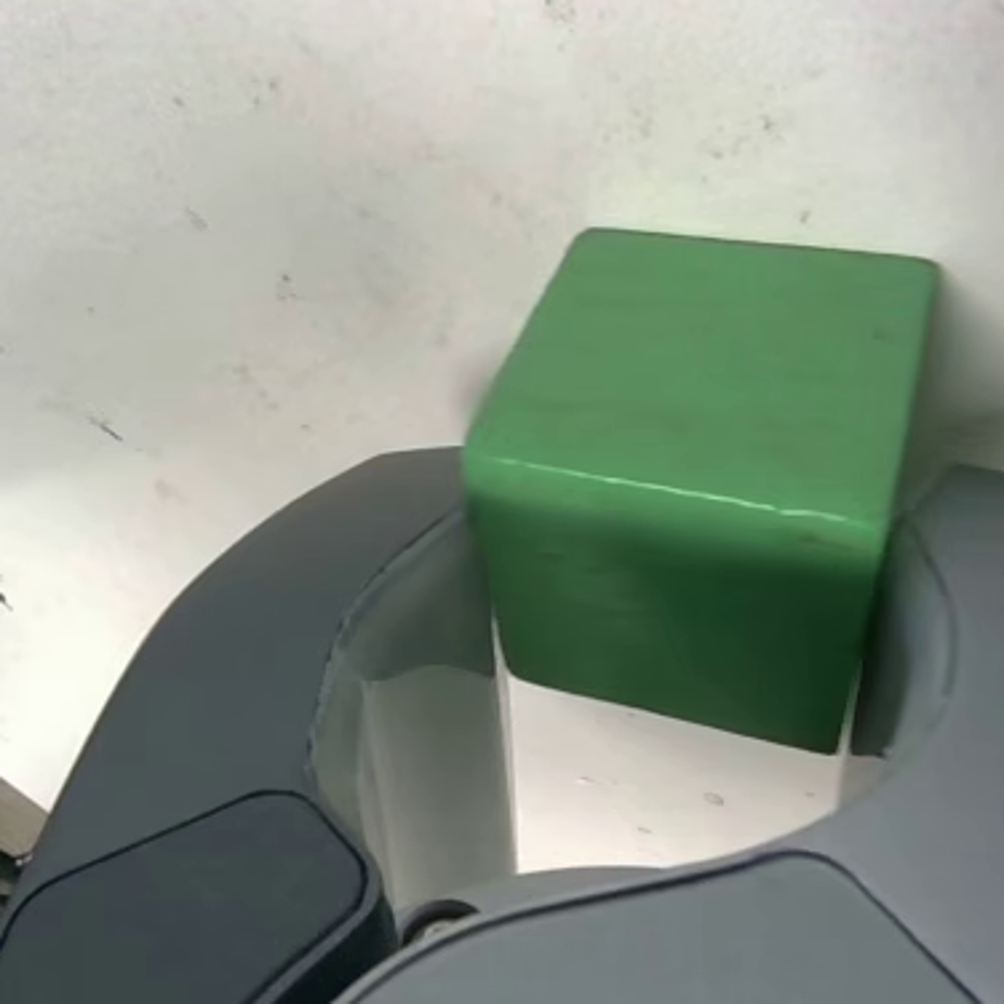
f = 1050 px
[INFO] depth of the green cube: 0.098 metres
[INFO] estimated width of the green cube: 0.040 metres
